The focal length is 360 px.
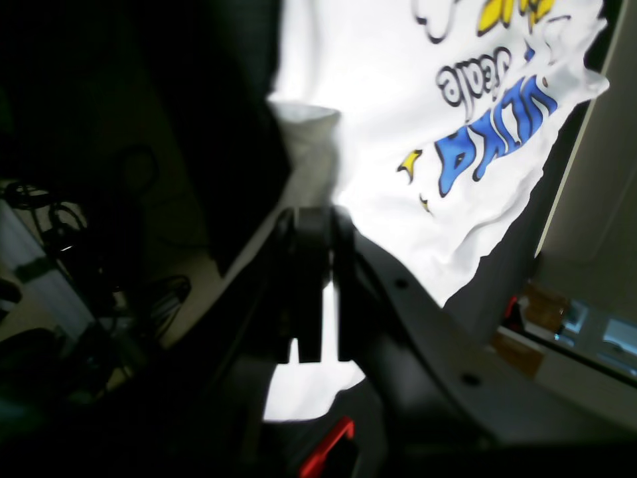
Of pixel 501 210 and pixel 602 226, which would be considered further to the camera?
pixel 602 226

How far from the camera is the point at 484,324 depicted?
688 mm

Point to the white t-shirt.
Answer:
[387, 132]

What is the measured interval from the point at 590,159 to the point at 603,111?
0.326 ft

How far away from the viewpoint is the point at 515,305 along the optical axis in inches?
33.71

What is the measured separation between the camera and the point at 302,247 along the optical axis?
9.8 cm

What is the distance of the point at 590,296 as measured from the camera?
868 mm

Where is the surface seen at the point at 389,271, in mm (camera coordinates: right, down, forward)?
(17, 8, 85)

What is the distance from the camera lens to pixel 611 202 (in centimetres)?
78.0

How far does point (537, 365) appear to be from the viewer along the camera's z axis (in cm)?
201.5

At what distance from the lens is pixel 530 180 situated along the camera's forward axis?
0.457 metres

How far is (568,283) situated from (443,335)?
1.025 metres

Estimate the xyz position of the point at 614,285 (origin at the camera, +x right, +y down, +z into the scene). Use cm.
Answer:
(68.1, 10.6, 82.4)

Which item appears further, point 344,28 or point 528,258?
point 528,258

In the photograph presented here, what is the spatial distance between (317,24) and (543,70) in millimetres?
303

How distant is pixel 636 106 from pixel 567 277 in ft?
1.327

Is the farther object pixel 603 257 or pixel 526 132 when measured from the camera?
pixel 603 257

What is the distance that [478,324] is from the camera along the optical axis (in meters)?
0.631
